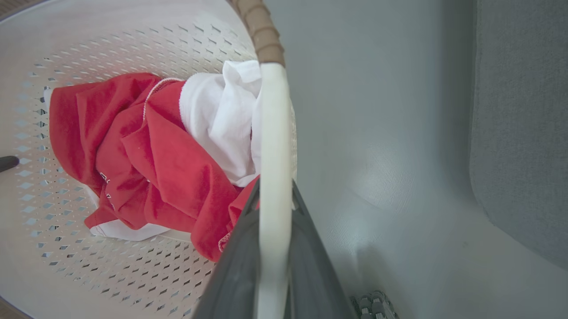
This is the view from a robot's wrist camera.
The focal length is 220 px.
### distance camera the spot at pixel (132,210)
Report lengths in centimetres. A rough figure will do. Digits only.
21

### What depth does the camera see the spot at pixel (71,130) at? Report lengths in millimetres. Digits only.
204

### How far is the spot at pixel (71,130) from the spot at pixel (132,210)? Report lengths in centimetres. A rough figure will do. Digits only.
10

